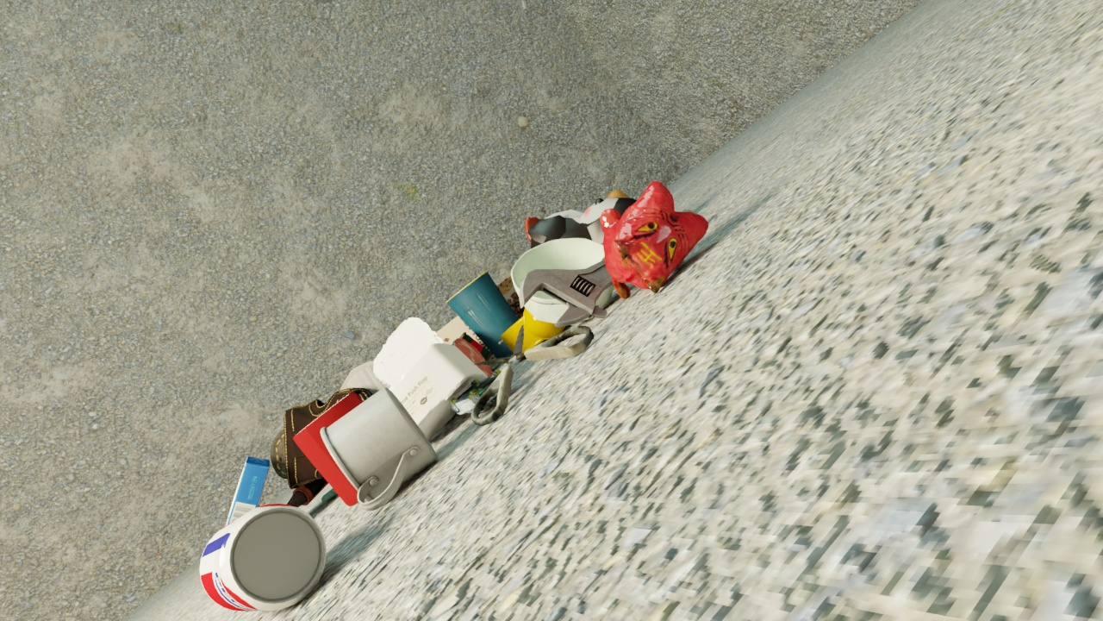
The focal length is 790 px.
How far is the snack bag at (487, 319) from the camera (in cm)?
125.7
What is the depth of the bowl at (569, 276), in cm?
87.6
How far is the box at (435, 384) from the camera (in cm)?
87.4
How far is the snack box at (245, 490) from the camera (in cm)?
104.0
